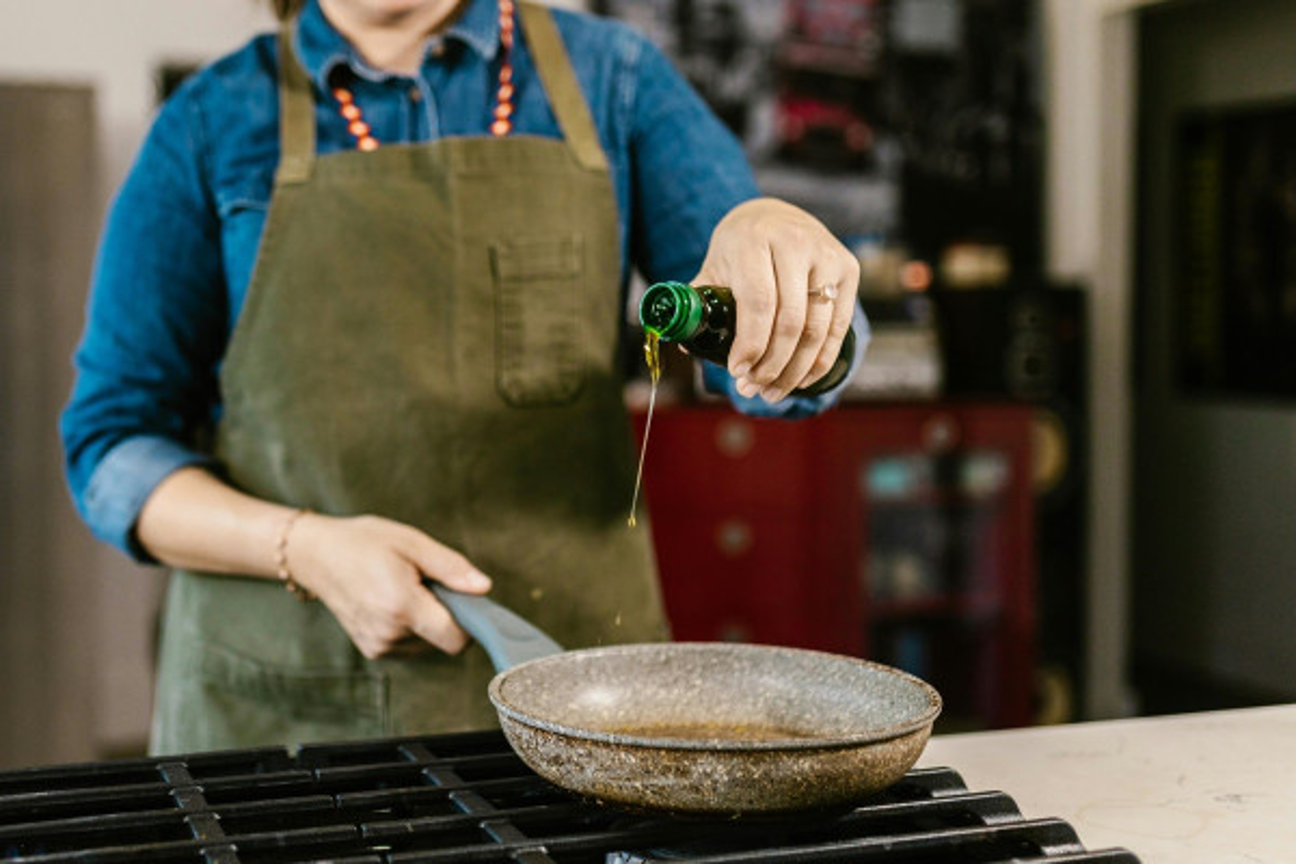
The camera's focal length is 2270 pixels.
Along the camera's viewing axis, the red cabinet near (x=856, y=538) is 340 cm out.
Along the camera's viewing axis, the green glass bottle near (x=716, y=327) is 131 cm out.
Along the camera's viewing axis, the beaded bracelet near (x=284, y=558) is 152 cm out.
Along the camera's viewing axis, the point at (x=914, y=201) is 390 cm out.
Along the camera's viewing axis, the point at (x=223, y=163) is 161 cm out.
